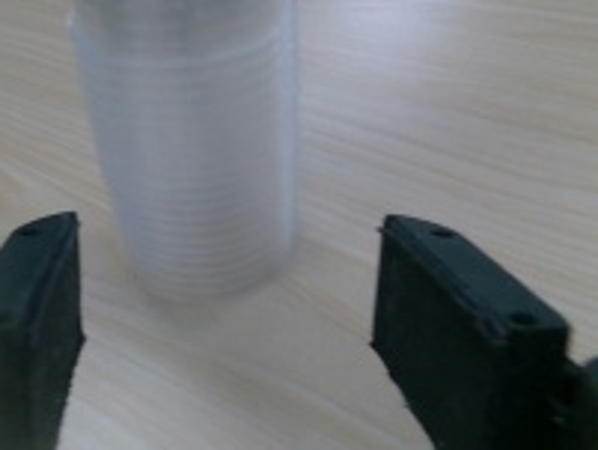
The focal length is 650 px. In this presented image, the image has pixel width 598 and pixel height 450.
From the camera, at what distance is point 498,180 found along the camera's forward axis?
11.27 inches

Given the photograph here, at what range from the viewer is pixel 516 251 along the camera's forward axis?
25.6cm

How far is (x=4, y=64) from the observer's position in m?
0.374

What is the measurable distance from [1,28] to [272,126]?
0.307m

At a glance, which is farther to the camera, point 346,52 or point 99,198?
point 346,52

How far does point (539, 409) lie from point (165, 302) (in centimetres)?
17.3

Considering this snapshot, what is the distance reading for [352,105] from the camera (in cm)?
33.1

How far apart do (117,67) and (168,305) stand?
0.300ft

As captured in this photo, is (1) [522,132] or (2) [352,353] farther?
(1) [522,132]

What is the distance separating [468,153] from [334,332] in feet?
0.385

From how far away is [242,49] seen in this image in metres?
0.177

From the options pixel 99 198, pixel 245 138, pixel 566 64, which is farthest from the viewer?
pixel 566 64

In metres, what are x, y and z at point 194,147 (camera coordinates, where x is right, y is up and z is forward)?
(-0.031, 0.023, 0.188)

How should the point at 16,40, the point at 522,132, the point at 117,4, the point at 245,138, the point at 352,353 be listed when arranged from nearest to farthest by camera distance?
the point at 117,4
the point at 245,138
the point at 352,353
the point at 522,132
the point at 16,40

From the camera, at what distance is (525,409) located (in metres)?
0.078

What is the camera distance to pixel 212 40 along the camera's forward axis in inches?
6.76

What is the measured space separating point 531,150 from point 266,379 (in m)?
0.163

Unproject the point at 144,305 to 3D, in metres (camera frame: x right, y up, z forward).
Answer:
(-0.057, -0.030, 0.233)

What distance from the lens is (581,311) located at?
0.235m

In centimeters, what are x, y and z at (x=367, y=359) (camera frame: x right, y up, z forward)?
(2.1, -4.3, 21.8)

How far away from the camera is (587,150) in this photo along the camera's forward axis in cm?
30.2

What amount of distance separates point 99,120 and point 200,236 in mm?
50

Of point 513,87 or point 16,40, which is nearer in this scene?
point 513,87
